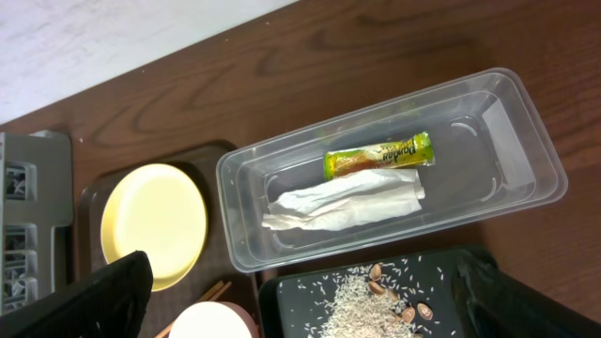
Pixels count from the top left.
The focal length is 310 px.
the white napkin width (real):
62 mm
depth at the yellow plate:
473 mm
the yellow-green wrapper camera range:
364 mm
